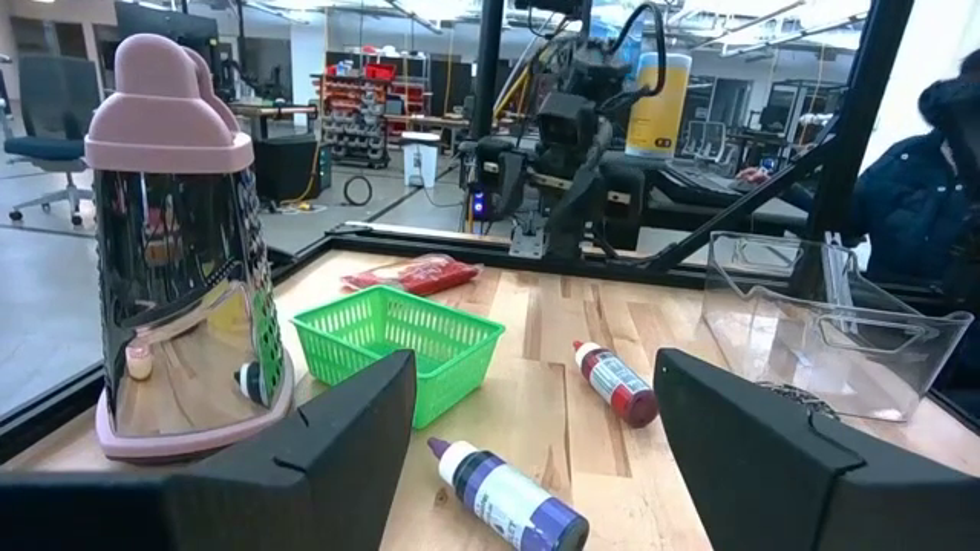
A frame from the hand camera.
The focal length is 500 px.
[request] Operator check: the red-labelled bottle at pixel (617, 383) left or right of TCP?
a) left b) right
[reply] b)
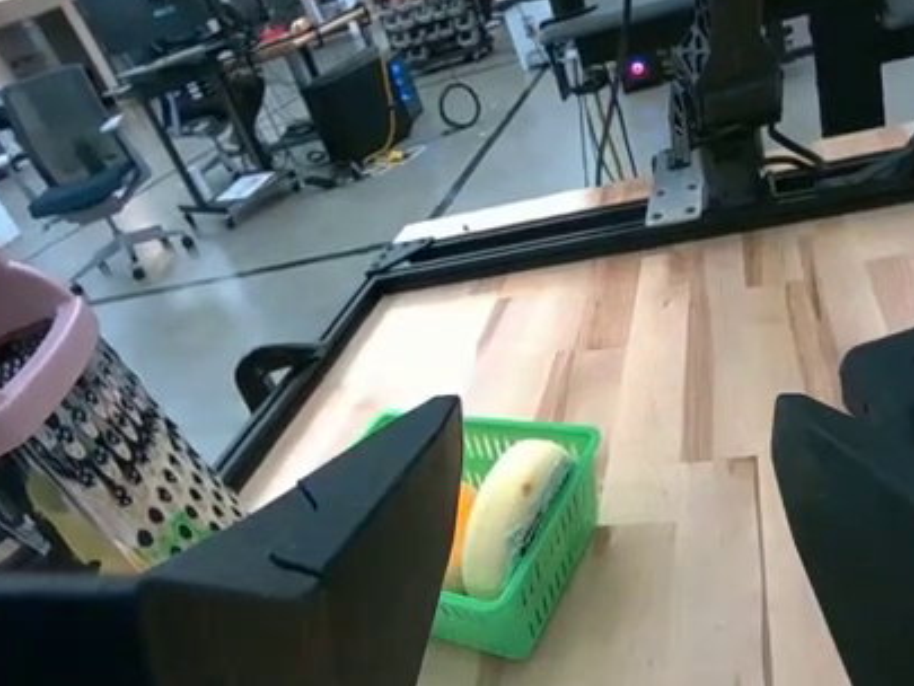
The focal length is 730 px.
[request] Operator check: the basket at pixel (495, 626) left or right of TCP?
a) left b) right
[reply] a)
